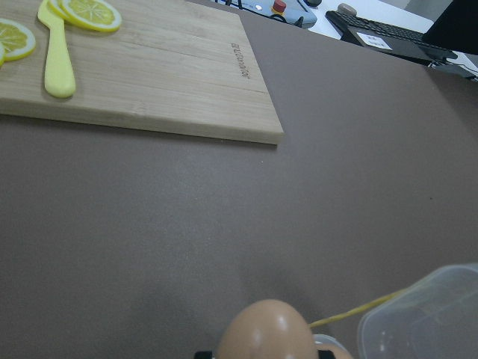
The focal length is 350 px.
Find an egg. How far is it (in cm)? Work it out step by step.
Location: (269, 329)
Edge pixels: (226, 329), (309, 329)
Size in pixels = 309 - 226 = 83 px
True size ≈ 3.8 cm
Depth = focal length × true size / size in pixels = 350 × 3.8 / 83 = 16.0 cm
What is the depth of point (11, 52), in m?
0.281
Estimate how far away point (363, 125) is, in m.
0.451
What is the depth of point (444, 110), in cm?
57.9
